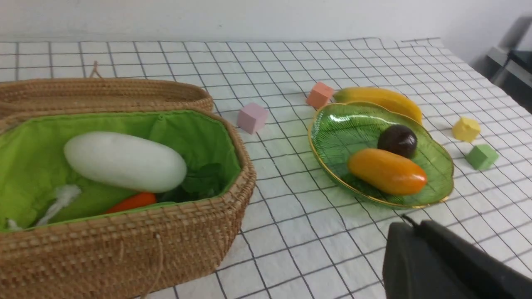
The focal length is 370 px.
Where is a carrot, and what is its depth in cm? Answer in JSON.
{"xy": [143, 199], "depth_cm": 42.3}
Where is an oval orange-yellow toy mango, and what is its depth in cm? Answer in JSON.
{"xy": [385, 169], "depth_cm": 55.4}
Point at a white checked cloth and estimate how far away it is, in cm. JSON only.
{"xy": [307, 251], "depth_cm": 49.1}
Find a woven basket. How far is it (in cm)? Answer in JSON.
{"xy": [122, 256], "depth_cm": 33.5}
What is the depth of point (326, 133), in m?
0.677
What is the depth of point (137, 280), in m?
0.371
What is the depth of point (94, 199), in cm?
44.7
